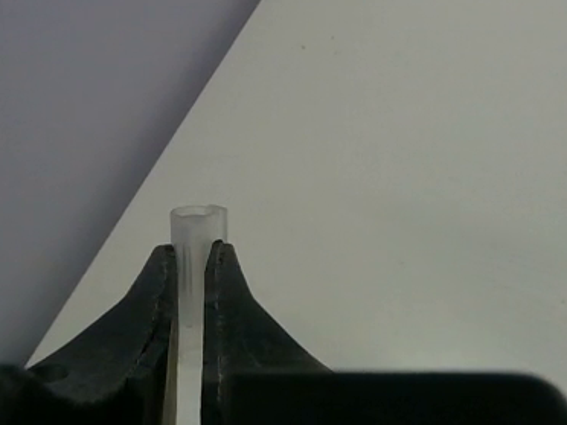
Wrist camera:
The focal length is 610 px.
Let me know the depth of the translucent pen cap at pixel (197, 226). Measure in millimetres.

Close to 142 millimetres.

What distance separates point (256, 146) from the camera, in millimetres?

The depth is 643 millimetres.

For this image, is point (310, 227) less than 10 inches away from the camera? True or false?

False

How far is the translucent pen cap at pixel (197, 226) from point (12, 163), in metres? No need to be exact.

I'd say 0.58 metres.

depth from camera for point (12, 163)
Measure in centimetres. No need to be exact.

The depth is 65 centimetres.

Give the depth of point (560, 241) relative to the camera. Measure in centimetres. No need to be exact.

That's 42 centimetres.

